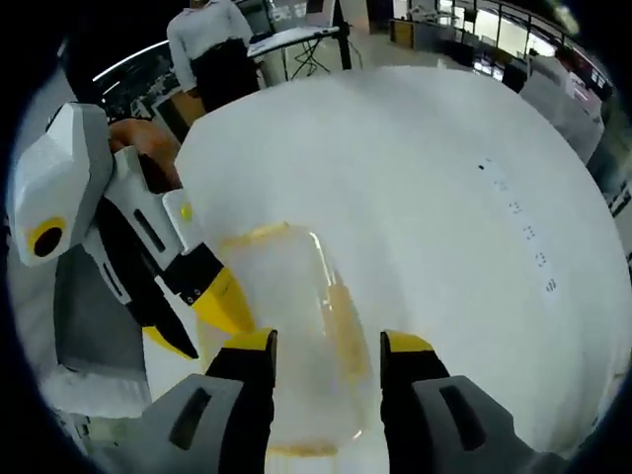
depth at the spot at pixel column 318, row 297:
21 centimeters.
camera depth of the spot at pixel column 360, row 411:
15 centimeters.
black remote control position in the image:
Black remote control not found.
